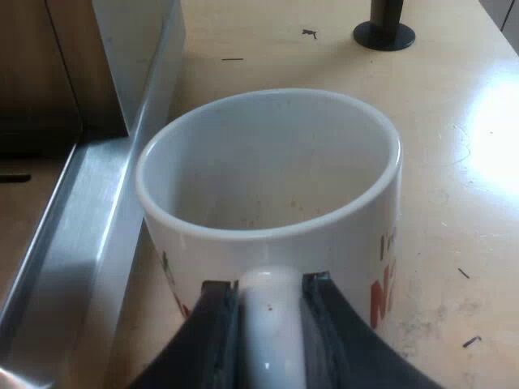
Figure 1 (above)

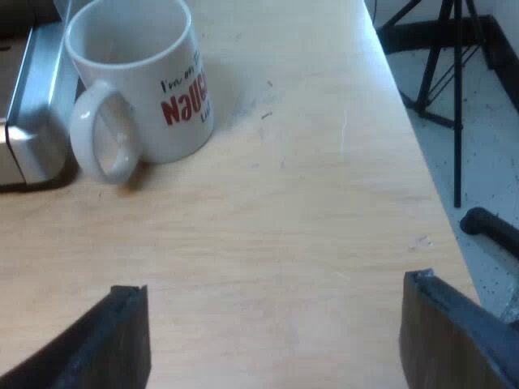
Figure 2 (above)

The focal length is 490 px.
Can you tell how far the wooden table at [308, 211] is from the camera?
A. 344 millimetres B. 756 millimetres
A. 344 millimetres
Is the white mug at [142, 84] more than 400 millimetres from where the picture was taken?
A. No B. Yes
A. No
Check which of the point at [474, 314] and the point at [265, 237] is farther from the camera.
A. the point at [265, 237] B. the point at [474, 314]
A. the point at [265, 237]
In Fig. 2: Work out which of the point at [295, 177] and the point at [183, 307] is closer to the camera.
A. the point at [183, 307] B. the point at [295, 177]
A. the point at [183, 307]
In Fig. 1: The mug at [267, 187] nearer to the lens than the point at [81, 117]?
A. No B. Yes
B. Yes
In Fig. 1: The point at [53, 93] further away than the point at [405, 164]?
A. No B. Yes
A. No
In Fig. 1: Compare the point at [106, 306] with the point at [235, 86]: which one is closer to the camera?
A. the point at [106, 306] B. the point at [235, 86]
A. the point at [106, 306]
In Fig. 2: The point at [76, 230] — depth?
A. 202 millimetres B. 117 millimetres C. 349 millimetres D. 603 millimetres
C. 349 millimetres
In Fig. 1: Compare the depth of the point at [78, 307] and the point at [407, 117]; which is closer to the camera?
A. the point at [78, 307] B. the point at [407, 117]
A. the point at [78, 307]
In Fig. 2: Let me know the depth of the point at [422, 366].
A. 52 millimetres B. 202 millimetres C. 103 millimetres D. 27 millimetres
C. 103 millimetres
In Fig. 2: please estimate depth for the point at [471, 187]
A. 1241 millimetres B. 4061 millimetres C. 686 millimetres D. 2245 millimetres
A. 1241 millimetres
